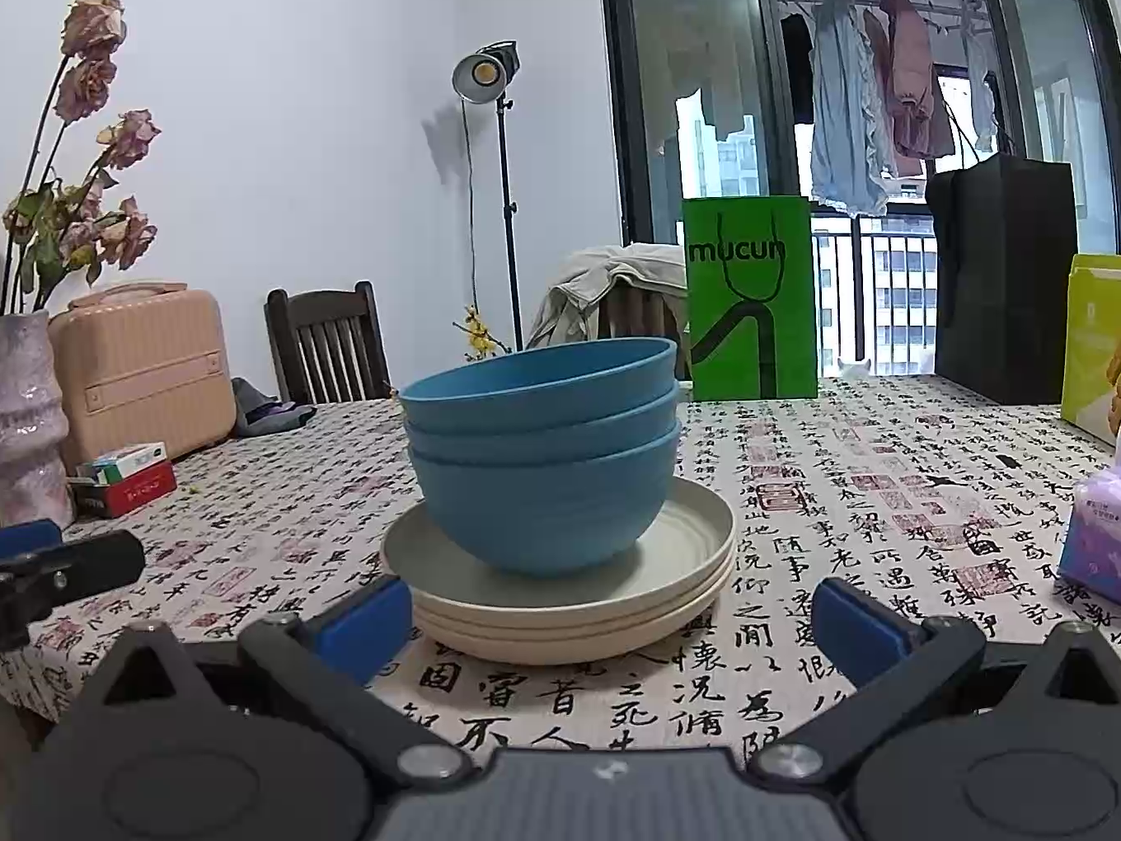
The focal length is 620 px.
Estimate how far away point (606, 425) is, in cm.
28.3
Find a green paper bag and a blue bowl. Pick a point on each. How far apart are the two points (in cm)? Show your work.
Green paper bag: at (746, 249), depth ≈ 79.7 cm
Blue bowl: at (545, 520), depth ≈ 29.2 cm
Difference across the image ≈ 36.5 cm
Depth difference = 79.7 - 29.2 = 50.5 cm
Total distance = sqrt(difference across the image^2 + depth difference^2) = sqrt(36.5^2 + 50.5^2) = 62.3 cm
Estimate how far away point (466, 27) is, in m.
2.086
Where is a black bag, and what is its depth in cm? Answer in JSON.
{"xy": [1003, 215], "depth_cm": 66.0}
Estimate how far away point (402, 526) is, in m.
0.364
